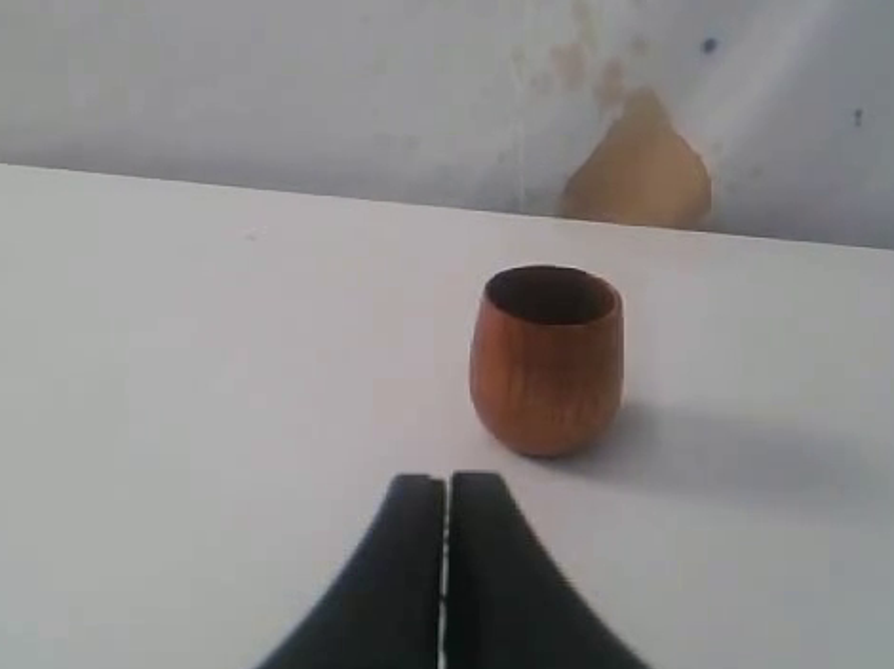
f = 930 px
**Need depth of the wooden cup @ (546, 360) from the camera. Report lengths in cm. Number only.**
42.4

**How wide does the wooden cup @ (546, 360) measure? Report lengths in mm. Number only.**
72

